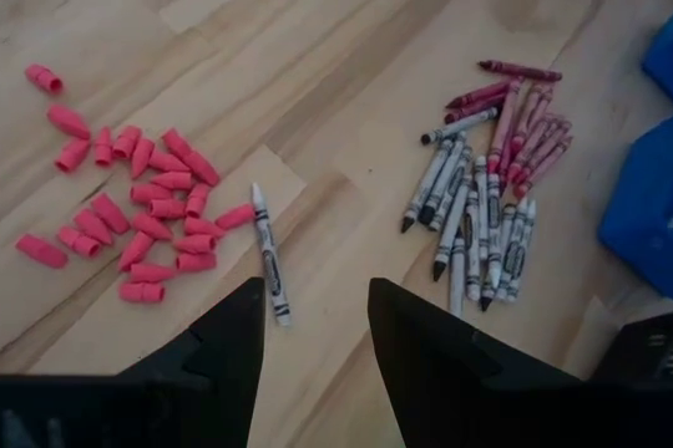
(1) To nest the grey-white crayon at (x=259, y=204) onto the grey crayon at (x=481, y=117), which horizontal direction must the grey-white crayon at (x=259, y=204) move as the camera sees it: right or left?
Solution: Right
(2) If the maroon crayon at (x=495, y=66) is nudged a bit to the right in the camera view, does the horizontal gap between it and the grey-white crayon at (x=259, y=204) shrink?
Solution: No
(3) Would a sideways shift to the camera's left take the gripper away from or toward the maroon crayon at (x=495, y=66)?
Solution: Away from
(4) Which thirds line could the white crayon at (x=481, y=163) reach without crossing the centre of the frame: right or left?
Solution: Right
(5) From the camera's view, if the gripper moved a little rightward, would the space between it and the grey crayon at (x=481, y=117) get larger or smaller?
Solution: Smaller
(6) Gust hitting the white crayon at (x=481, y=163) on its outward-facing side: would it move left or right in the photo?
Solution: Left
